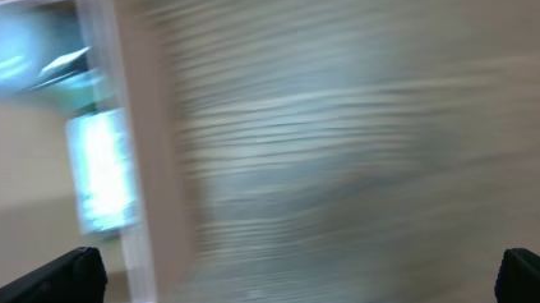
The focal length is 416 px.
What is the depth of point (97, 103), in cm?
30.1
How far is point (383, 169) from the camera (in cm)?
32.1
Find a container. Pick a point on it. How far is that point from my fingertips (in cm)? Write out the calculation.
Where the fingertips would meet: pixel (292, 273), depth ≈ 9.5 cm
Container: pixel (132, 199), depth ≈ 23.1 cm
Forward = object depth - fingertip depth = 23.1 - 9.5 = 13.6 cm
Right of the fingertips ≈ -9.0 cm
Down from the fingertips ≈ 0.9 cm
Straight-line distance = √(forward² + right² + down²) = √(13.6² + (-9.0)² + 0.9²) = 16.3 cm
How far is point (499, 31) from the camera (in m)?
0.323
